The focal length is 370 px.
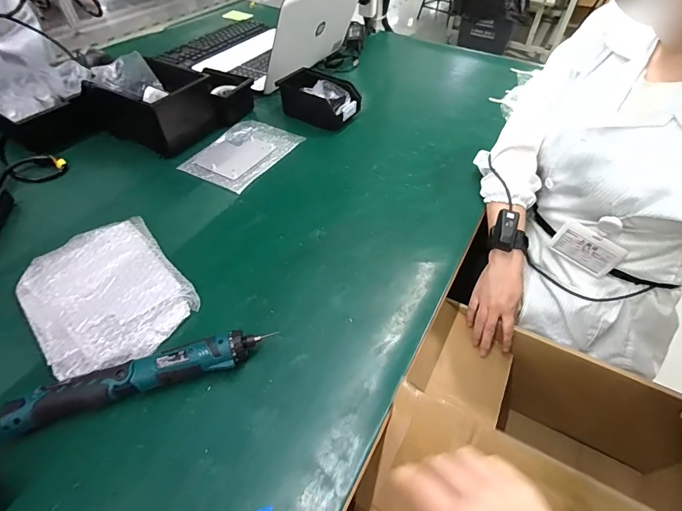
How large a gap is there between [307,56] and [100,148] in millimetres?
538

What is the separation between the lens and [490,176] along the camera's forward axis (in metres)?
0.664

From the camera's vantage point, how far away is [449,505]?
24.5 centimetres

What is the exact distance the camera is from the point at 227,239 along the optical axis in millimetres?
610

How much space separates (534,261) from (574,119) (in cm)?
26.5

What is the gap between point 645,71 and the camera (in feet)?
1.640

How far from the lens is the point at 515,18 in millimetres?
2205

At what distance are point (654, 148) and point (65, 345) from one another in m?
0.812

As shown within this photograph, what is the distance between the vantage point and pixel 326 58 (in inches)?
41.52

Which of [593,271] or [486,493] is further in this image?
[593,271]

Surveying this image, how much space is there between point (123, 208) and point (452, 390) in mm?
641

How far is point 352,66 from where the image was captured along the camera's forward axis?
1041mm

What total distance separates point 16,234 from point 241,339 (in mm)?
436

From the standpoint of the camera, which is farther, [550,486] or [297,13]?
[297,13]

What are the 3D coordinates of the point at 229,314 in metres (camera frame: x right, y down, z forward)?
(-0.153, 0.081, 0.524)

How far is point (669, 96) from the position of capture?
47.2 cm

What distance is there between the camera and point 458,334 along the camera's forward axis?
65.0 cm

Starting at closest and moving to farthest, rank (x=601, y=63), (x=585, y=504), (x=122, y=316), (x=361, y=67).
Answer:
(x=585, y=504), (x=122, y=316), (x=601, y=63), (x=361, y=67)

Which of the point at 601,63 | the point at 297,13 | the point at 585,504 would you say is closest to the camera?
the point at 585,504

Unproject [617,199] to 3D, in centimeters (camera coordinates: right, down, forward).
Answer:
(41.0, -8.4, 52.1)

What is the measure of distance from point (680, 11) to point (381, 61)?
846 millimetres

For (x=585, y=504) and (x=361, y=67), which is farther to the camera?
(x=361, y=67)

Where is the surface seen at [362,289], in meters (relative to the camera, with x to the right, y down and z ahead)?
(0.033, 0.049, 0.547)
